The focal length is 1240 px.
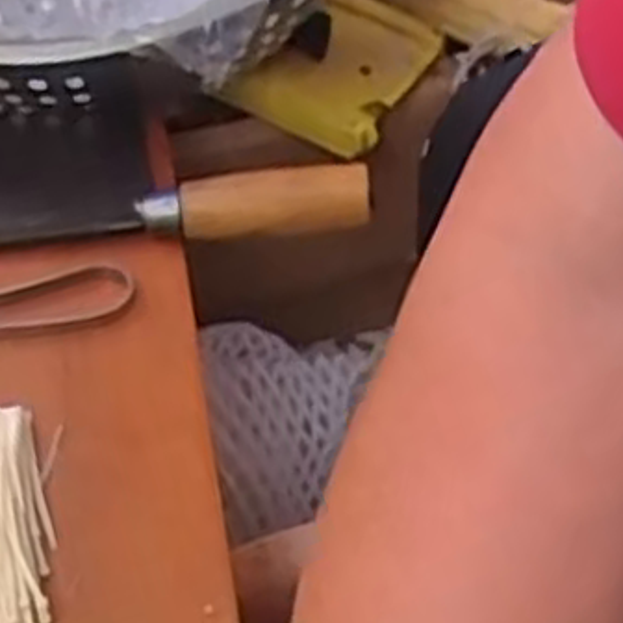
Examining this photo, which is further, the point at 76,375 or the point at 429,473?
the point at 76,375

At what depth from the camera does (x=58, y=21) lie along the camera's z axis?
0.717 metres

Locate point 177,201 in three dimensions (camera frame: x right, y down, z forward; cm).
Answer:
(-6.0, -4.9, 56.2)

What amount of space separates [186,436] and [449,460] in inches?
9.83

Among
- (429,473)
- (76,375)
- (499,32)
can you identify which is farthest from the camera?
(499,32)

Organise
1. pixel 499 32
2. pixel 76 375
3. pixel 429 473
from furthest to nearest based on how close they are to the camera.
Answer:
pixel 499 32, pixel 76 375, pixel 429 473

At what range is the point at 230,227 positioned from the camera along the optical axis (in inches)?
22.13

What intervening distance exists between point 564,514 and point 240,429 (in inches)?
16.68

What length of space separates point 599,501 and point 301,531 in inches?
13.17

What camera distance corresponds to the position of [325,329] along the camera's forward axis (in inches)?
33.76

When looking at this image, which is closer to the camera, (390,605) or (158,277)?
(390,605)

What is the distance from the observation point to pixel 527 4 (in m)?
0.681

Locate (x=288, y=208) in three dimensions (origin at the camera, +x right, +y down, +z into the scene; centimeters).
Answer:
(-1.0, -4.6, 56.0)

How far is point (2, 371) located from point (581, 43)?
314 millimetres

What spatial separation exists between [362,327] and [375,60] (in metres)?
0.236

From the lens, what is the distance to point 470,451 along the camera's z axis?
28.2 cm

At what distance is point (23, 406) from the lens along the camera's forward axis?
504 mm

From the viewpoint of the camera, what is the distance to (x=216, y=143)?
2.292 feet

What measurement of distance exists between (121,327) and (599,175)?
0.303 metres

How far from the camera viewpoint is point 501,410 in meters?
0.281

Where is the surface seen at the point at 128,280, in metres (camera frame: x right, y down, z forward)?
(-0.080, -0.013, 0.548)

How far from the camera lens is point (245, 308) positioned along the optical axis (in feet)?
2.649
